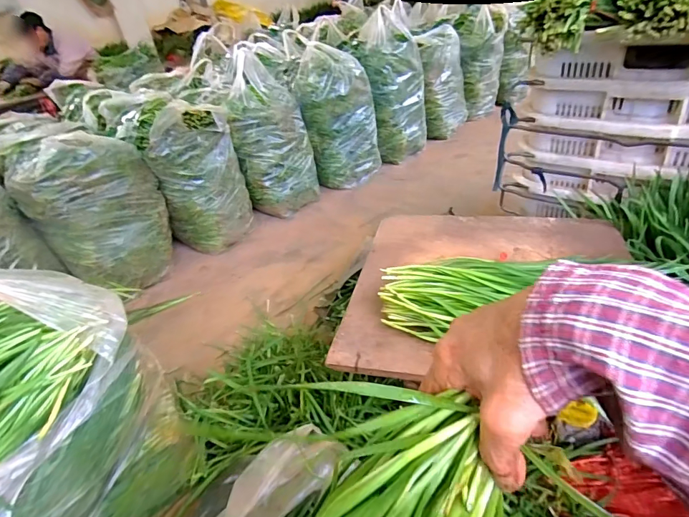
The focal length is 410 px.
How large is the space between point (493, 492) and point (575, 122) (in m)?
0.81

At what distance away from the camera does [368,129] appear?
1.75 m

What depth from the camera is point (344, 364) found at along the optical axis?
1.851 ft

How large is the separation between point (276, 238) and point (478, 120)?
1.34 m

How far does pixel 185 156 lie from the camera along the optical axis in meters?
1.32

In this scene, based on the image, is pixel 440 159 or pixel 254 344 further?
pixel 440 159

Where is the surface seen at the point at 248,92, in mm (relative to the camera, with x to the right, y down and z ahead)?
(-332, -578, 1427)

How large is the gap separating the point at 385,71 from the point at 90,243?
4.268 ft

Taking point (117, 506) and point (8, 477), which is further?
point (117, 506)

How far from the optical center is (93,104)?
1.57m

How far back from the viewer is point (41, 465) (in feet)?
1.50

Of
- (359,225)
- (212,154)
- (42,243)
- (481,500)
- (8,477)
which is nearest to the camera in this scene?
(481,500)

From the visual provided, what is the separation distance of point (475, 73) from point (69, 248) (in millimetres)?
1984

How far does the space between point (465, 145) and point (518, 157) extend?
1.10 meters

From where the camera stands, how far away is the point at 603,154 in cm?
83.0

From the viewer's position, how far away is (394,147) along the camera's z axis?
1907mm

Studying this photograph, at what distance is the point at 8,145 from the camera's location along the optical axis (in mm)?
1292

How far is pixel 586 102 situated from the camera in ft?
2.63

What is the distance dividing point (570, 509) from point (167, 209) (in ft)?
4.35

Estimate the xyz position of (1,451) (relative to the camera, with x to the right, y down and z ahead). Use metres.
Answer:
(-0.365, 0.205, 0.437)

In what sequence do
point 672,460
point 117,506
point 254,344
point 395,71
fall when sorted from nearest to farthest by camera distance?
1. point 672,460
2. point 117,506
3. point 254,344
4. point 395,71

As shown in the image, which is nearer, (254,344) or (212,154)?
(254,344)

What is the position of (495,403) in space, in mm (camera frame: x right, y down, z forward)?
(73, 70, 199)
